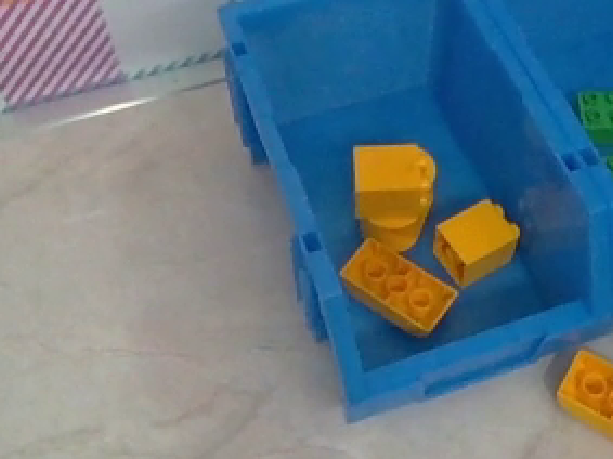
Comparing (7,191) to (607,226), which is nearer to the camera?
(607,226)

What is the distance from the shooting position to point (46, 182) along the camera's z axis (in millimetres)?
582

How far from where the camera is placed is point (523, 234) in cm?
51.1

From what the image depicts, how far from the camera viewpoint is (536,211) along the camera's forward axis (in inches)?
19.02

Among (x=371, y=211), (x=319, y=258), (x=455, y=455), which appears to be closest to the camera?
(x=319, y=258)

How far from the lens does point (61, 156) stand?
1.943ft

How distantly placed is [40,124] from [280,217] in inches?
7.62

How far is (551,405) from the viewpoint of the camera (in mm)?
486

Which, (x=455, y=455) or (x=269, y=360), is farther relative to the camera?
(x=269, y=360)

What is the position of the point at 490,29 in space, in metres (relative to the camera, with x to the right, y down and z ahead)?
(0.107, -0.117, 0.486)

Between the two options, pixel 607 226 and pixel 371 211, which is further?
pixel 371 211

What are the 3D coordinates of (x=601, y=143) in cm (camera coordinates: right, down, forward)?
(20.0, -5.8, 56.7)

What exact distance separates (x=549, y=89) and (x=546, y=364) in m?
0.161

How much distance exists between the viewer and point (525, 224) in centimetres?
50.6

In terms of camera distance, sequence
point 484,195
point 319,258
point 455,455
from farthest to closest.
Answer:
point 484,195 → point 455,455 → point 319,258

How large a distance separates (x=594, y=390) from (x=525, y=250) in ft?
0.302

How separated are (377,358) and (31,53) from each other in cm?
32.5

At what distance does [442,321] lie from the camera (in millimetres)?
512

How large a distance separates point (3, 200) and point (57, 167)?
41 millimetres

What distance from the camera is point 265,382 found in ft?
1.651

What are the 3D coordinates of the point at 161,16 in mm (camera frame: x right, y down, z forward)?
(-104, -153, 607)

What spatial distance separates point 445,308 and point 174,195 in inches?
7.79

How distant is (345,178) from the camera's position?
1.862 ft
